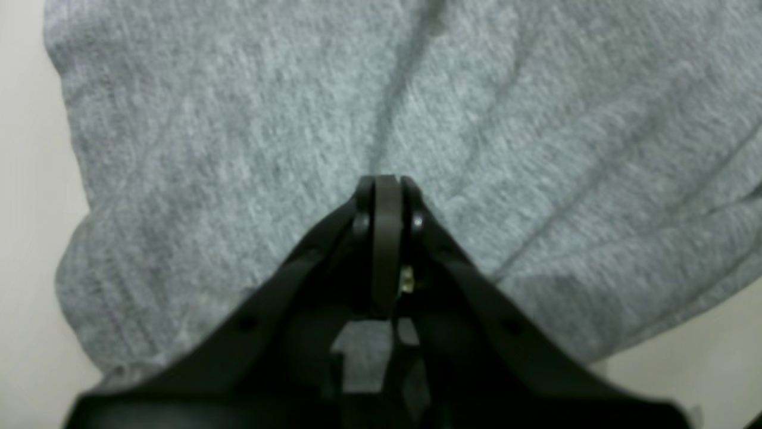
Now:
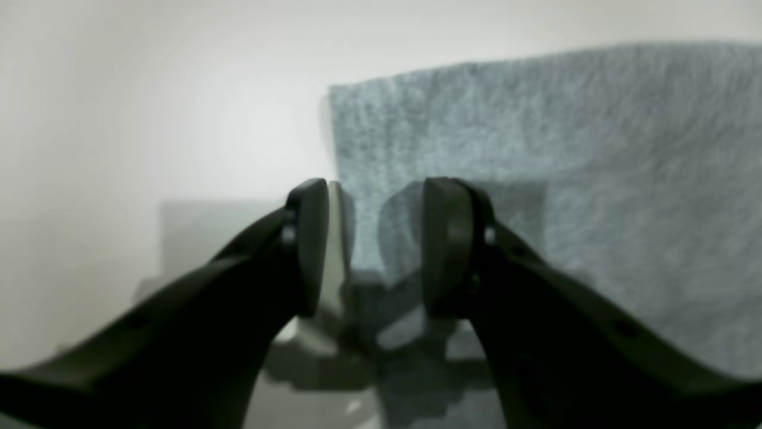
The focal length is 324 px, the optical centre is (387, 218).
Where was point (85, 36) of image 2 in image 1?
out of view
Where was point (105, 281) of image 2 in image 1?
out of view
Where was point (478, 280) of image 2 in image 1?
on the gripper
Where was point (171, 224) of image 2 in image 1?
out of view
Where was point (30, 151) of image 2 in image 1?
out of view
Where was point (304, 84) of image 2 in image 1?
out of view
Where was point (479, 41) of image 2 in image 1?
out of view
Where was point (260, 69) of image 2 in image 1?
out of view
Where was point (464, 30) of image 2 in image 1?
out of view
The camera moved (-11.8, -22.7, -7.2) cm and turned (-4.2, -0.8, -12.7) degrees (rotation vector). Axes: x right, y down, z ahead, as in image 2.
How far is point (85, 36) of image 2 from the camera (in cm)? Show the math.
Match in image 1: out of view, so can't triangulate
Estimated depth ≈ 11.0 cm
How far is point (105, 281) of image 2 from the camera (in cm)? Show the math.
Match in image 1: out of view, so can't triangulate
Estimated depth ≈ 12.0 cm
